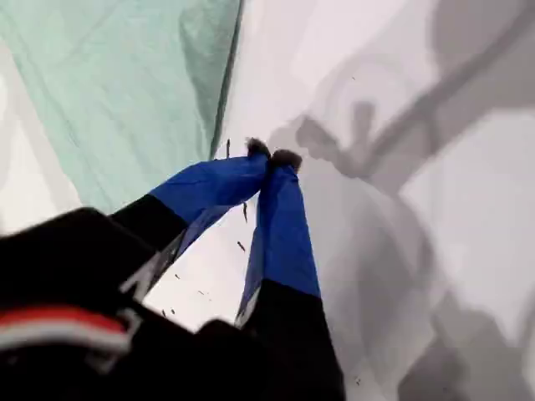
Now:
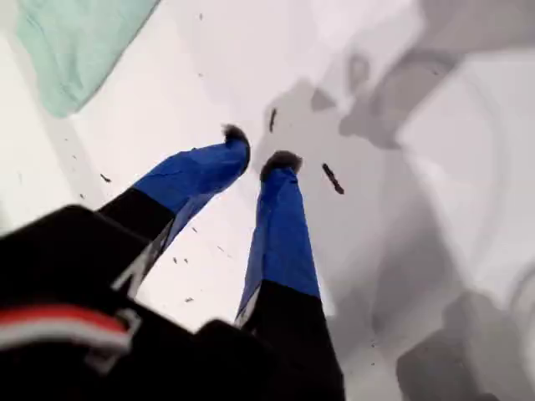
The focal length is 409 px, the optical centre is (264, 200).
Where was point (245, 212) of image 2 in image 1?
[219, 246]
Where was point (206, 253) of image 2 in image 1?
[190, 296]
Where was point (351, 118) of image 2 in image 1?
[297, 134]
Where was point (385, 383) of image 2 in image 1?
out of view
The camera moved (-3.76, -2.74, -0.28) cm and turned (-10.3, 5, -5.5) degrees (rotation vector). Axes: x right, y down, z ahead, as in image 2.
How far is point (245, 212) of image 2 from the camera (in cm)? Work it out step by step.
In image 1: (219, 246)
Lens distortion: small
Without the rotation = (219, 246) rotated by (10.3, -5, 5.5) degrees = (182, 166)
Parallax in x = 182 - 245 = -63 px
Pixels from centre = 182 - 264 = -82 px
Depth = (focal length * move right - pixels from centre * move ahead) / parallax = (409 * (-3.76) - (-82) * (-0.28)) / (-63) = (-1537.84 - 22.96) / (-63) = -1560.8 / (-63) = 24.8 cm
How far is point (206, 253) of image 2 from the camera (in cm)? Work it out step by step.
In image 1: (190, 296)
Lens distortion: small
Without the rotation = (190, 296) rotated by (10.3, -5, 5.5) degrees = (149, 213)
Parallax in x = 149 - 206 = -57 px
Pixels from centre = 149 - 264 = -115 px
Depth = (focal length * move right - pixels from centre * move ahead) / parallax = (409 * (-3.76) - (-115) * (-0.28)) / (-57) = (-1537.84 - 32.2) / (-57) = -1570.04 / (-57) = 27.5 cm
